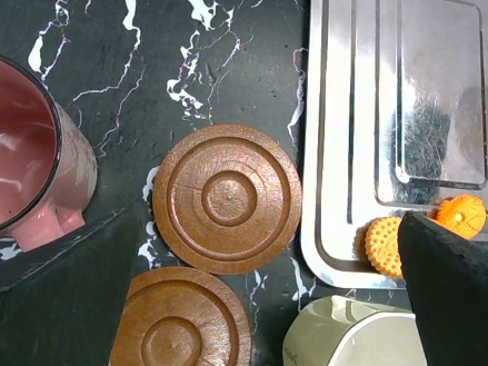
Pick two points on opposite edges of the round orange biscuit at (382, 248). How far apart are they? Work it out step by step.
True size ≈ 4.2 cm
Edge pixels: (382, 218), (383, 274)
Size in the image = √((383 − 382)² + (274 − 218)²) = 56 px
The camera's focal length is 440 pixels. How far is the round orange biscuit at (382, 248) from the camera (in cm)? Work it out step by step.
Depth = focal length × true size ÷ size in the image = 440 × 4.2 ÷ 56 = 33.0 cm
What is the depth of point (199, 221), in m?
0.312
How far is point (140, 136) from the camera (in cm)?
32.0
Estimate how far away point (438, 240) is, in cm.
11.4
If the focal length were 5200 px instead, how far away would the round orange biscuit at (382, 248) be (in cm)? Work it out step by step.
Depth = focal length × true size ÷ size in the image = 5200 × 4.2 ÷ 56 = 390.0 cm
